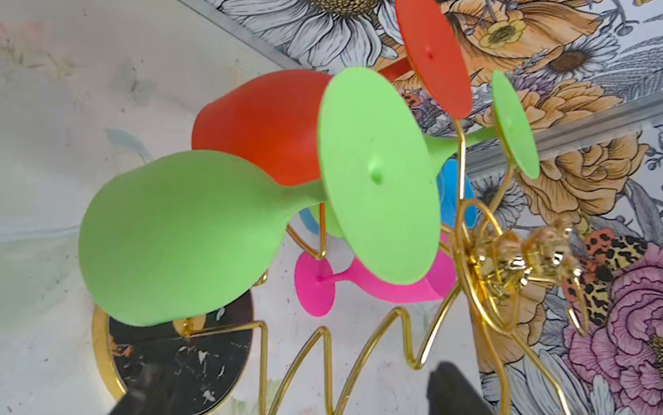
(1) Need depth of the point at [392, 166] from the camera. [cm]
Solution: 18.1
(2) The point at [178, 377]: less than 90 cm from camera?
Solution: yes
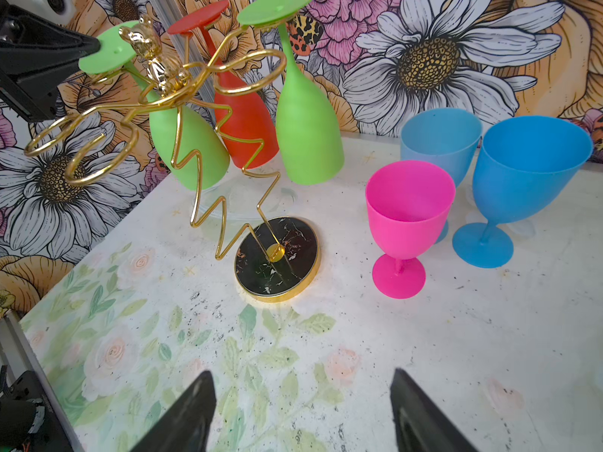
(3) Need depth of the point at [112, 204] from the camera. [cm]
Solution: 68.8
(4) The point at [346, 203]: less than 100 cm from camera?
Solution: yes
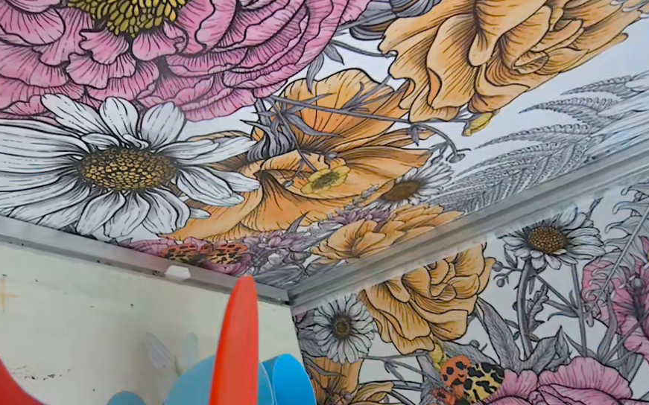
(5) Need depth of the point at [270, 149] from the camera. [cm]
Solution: 55.0
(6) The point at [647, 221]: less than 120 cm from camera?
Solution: yes
